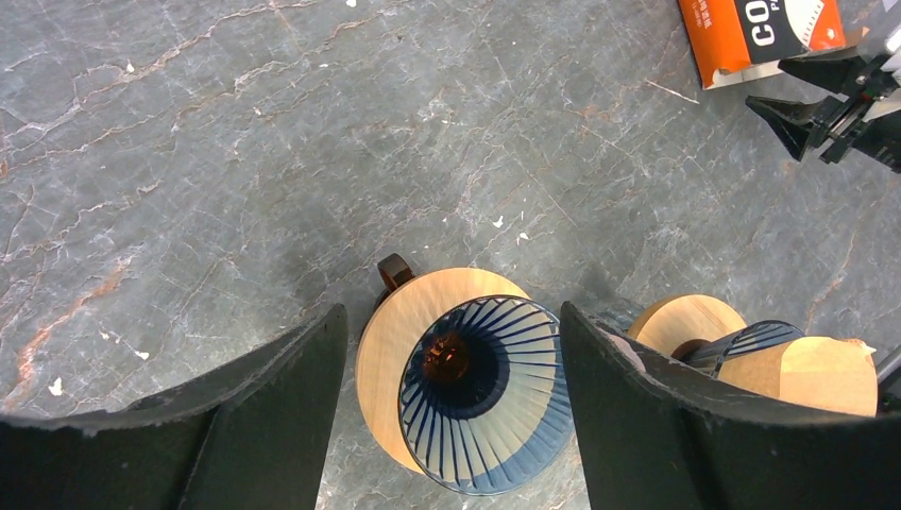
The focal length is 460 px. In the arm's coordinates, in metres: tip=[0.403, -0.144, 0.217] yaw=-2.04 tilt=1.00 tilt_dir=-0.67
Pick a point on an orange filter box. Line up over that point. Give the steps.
Orange filter box: at (746, 32)
Spot straight below the gripper: (392, 307)
Offset right in the image ≈ 0.318 m
Offset up in the image ≈ 0.237 m
Image right, in the arm's axes = (cos(yaw), sin(yaw)) = (cos(-2.04), sin(-2.04)) = (-0.452, -0.892)
Image up, in the arm's axes = (-sin(yaw), cos(yaw)) = (0.892, -0.452)
Move = offset right × image right + offset up × image up = 0.318 × (-0.452, -0.892) + 0.237 × (0.892, -0.452) = (0.068, -0.391) m
Target = tip + move = (0.403, -0.144) + (0.068, -0.391) = (0.471, -0.535) m
Length of the move = √(0.068² + (-0.391)²) = 0.397 m
Lined up before the move (within 0.02 m)? 0.397 ≥ 0.02, so no
